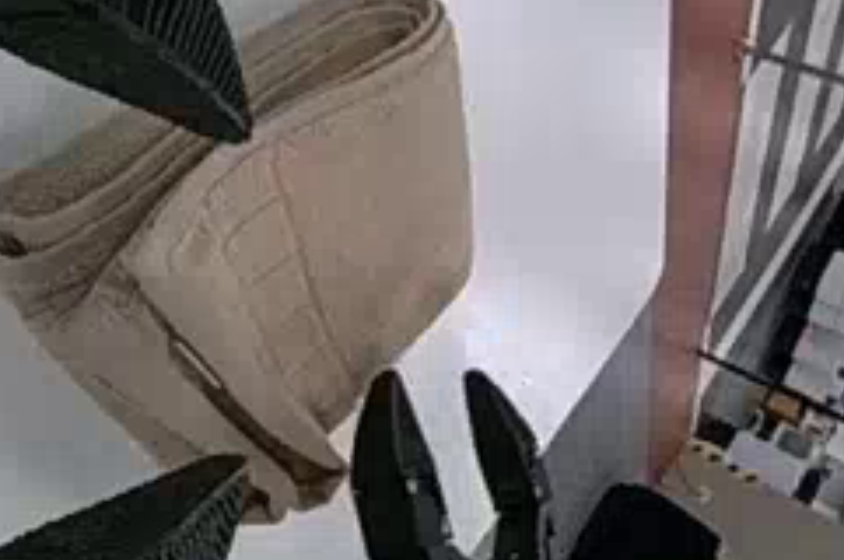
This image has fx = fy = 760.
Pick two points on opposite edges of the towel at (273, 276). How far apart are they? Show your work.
True size ~ 19.4 cm
Edge pixels: (84, 386), (466, 165)
Size in pixels = sqrt((466 - 84)**2 + (386 - 165)**2) = 441 px
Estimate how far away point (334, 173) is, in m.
0.311
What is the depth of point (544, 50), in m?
0.475
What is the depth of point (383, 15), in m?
0.305
